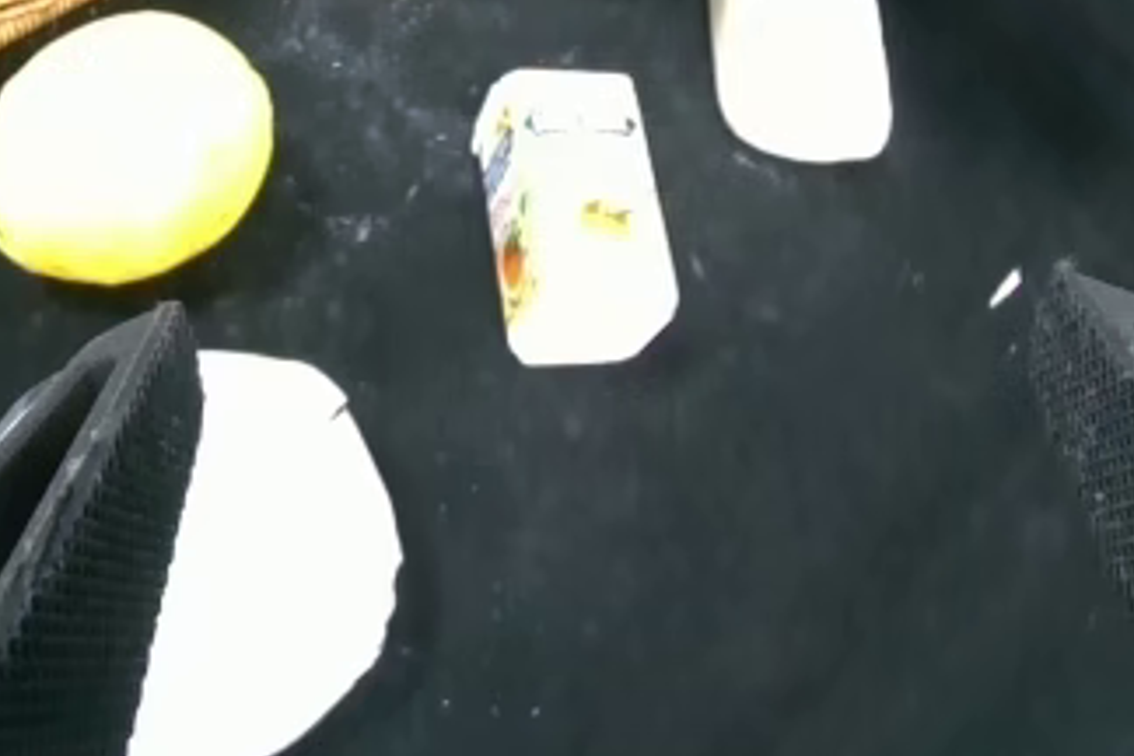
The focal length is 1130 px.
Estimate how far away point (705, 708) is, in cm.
31.8
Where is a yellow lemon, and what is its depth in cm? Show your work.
Position in the image: (120, 155)
Endpoints: (67, 37), (178, 259)
Apparent size = √((178 - 67)² + (259 - 37)²) = 248 px
Real size ≈ 6.2 cm
Distance = focal length · real size / apparent size = 1130 · 6.2 / 248 = 28.2 cm
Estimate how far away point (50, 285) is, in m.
0.313
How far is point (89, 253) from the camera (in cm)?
28.6
